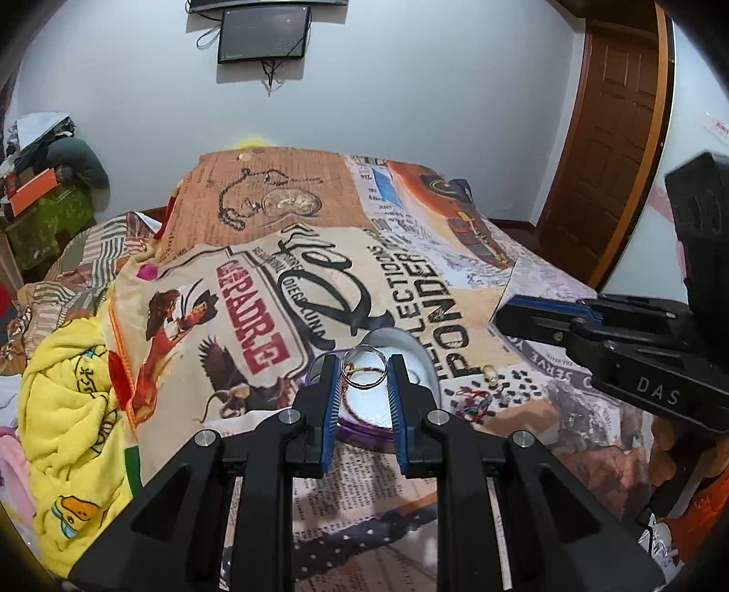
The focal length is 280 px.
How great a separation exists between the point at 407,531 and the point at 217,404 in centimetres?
17.4

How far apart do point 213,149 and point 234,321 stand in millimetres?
1297

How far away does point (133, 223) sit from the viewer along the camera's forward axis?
2.107 ft

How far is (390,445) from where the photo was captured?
17.0cm

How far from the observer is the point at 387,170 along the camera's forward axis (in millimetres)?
735

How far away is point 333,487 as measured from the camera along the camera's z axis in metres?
0.15

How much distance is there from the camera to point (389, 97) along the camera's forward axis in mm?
1184

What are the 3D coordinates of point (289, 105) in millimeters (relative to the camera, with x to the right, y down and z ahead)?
(-370, -904, 1092)

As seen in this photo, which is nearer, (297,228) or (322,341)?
(322,341)

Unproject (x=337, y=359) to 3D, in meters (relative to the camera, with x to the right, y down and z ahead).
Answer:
(-0.012, 0.028, 0.116)

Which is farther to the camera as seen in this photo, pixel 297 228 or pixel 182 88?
pixel 182 88

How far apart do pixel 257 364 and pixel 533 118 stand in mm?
2170

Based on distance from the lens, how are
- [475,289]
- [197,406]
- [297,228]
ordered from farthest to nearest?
[297,228]
[475,289]
[197,406]

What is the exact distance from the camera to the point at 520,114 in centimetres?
137.6

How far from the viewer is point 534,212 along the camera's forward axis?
6.489ft

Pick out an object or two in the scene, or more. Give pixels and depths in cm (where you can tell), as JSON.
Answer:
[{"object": "heart-shaped tin", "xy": [421, 359], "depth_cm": 21.9}, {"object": "silver bangle", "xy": [364, 370]}]

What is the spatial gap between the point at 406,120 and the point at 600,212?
1.43 m

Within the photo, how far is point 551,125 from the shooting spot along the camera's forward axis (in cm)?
146.8
